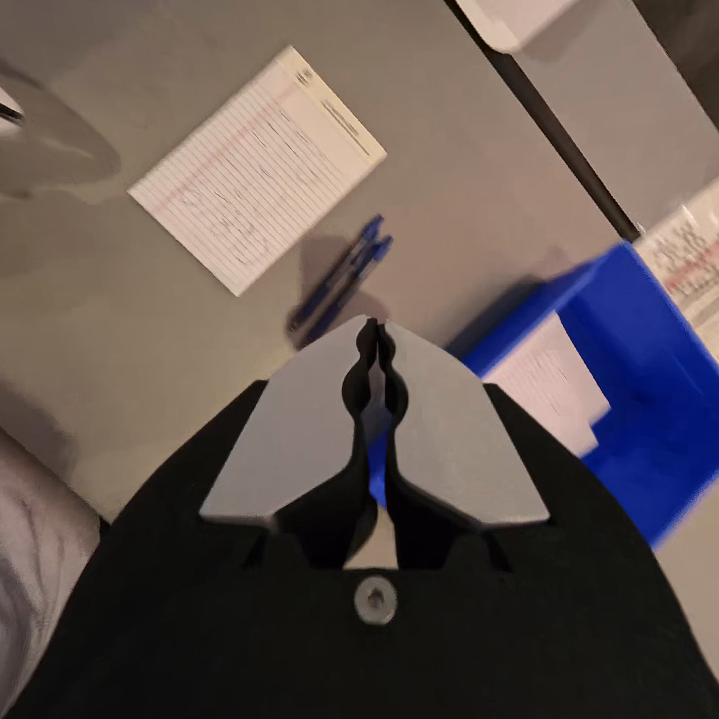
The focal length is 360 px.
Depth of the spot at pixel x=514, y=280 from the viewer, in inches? around 14.6 inches
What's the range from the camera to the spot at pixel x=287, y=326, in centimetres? around 35.0 centimetres
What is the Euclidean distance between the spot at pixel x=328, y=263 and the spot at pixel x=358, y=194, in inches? around 2.9 inches
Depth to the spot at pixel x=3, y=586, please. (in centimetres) around 32.7 centimetres
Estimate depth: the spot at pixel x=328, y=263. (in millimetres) around 350 millimetres
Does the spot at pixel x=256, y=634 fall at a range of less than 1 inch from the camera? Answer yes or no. no
